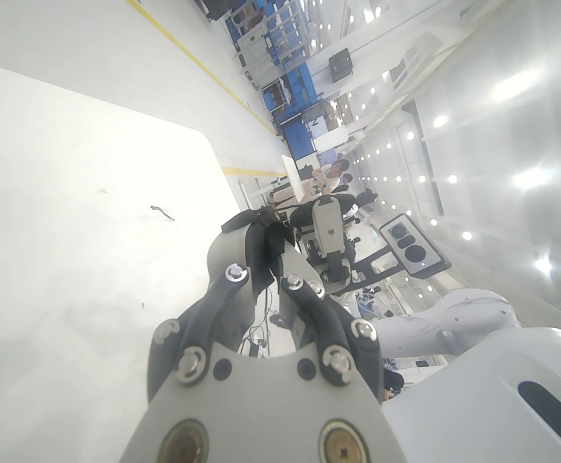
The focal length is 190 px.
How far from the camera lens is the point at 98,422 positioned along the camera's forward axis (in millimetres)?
241

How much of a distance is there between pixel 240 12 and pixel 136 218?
750.7 cm

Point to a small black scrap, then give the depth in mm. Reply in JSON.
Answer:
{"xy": [162, 212], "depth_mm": 436}

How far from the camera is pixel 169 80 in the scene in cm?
184.8

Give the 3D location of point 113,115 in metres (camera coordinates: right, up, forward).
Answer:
(-0.326, 0.239, 0.407)

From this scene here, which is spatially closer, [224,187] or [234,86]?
[224,187]

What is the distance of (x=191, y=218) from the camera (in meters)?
0.519

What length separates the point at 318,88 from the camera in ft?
20.128

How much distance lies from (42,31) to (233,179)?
1633 mm

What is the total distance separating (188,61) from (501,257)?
27.577ft

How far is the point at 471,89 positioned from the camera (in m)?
5.088

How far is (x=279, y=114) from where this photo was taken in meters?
6.290

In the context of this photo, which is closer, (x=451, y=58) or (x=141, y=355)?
(x=141, y=355)

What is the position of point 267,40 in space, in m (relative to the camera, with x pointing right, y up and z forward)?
(-0.065, 4.641, 4.776)

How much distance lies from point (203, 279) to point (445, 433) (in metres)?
0.471

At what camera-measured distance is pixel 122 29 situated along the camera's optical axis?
1.484m

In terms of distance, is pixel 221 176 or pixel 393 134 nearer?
pixel 221 176

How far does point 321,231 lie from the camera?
6.36 inches
